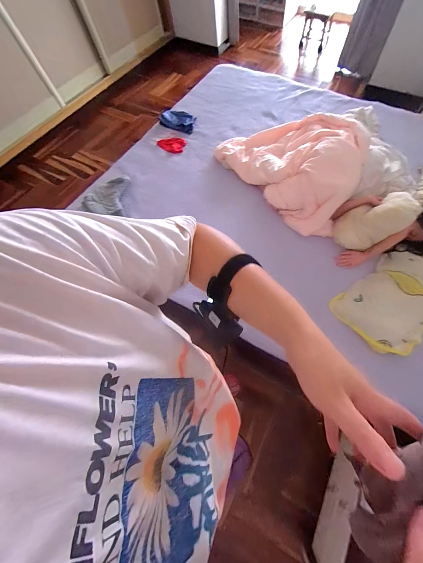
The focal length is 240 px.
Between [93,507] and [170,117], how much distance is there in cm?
192.7

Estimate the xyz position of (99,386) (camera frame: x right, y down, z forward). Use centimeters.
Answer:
(-8.7, 8.1, 22.4)

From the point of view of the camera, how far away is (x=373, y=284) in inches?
37.68

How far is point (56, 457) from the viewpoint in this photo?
190 mm

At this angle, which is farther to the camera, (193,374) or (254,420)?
(254,420)

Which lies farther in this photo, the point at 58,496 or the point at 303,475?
the point at 303,475

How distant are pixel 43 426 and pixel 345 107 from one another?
2121 mm

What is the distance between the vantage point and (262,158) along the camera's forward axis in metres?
1.221

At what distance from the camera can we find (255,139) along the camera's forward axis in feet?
4.322

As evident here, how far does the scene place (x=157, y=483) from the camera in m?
0.272

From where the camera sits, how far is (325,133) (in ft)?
3.261

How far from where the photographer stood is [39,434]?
18.5cm

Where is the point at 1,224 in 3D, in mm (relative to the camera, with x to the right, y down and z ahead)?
(-155, -47, 201)

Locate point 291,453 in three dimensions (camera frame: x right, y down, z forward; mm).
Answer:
(405, 813, 1269)

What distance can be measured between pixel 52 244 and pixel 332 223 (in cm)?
119.3

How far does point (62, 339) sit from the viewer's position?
0.691 feet

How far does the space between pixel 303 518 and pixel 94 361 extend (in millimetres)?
1400

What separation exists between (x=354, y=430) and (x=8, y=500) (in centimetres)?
22.6

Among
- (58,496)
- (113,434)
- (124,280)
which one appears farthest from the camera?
(124,280)

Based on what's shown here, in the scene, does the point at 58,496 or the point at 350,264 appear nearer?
the point at 58,496

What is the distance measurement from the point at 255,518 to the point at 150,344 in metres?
1.393

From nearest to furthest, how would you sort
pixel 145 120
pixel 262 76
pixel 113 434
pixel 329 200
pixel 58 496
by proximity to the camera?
pixel 58 496
pixel 113 434
pixel 329 200
pixel 262 76
pixel 145 120

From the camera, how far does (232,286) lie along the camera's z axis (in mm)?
308
